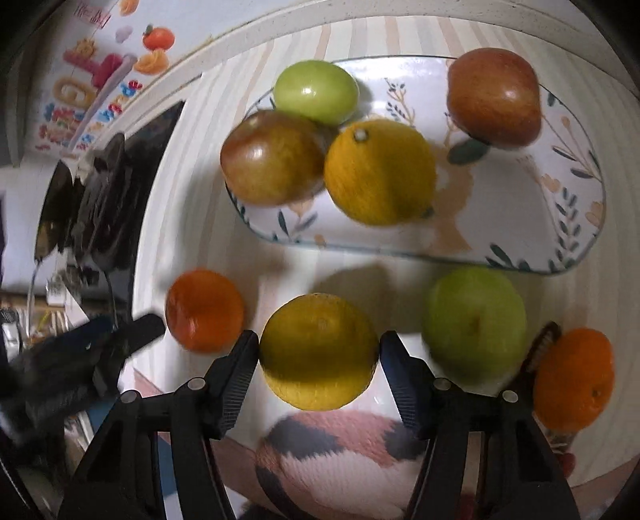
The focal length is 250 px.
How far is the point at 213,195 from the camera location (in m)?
0.213

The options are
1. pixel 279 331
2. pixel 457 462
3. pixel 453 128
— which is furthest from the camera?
pixel 453 128

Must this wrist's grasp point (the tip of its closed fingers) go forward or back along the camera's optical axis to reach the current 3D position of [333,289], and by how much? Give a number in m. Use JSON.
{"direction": "forward", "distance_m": 0.031}

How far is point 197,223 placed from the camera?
218 mm

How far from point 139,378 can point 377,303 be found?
32.7 centimetres

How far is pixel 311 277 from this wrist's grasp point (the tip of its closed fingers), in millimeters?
50

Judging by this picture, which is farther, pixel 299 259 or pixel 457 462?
pixel 299 259

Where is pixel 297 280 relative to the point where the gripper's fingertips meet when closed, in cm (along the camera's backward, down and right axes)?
(-4.1, -3.0, -1.6)

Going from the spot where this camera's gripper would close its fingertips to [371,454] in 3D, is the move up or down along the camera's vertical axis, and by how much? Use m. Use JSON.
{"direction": "down", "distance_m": 0.091}

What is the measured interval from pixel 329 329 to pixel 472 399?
6.2cm

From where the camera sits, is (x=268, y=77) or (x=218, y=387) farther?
(x=268, y=77)

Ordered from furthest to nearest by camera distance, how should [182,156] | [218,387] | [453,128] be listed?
[182,156] → [453,128] → [218,387]

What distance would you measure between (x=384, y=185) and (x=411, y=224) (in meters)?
0.045

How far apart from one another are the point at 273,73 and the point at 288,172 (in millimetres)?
195

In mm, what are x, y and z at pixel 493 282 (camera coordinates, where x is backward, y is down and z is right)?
(-92, 5, 79)

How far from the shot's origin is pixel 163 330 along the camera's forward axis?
0.131m

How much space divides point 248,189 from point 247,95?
0.179m

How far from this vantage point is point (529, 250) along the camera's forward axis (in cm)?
9.8

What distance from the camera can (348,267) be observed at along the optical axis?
0.516 ft

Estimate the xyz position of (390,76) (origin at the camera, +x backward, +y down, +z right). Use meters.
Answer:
(-0.140, -0.150, 0.055)

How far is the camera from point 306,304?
10.4 centimetres

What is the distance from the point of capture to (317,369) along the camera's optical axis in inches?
3.67

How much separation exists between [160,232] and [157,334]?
0.170 meters

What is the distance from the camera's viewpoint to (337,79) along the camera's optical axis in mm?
120

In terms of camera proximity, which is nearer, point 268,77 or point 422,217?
point 422,217

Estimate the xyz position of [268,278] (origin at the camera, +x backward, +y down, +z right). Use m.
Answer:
(-0.179, 0.005, -0.037)

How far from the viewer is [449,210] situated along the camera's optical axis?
0.128 metres
